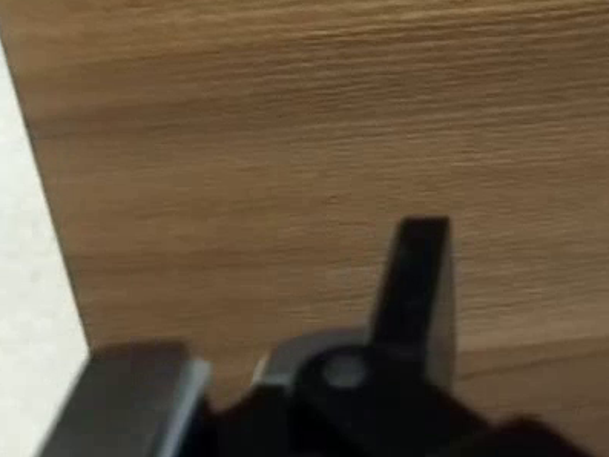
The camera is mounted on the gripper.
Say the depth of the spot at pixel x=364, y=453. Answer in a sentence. The spot at pixel x=364, y=453 sits about 10.6 cm away.
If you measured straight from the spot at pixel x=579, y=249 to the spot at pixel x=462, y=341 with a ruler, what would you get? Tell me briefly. Around 8.4 cm, point to point.
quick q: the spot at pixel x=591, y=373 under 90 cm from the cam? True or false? True.
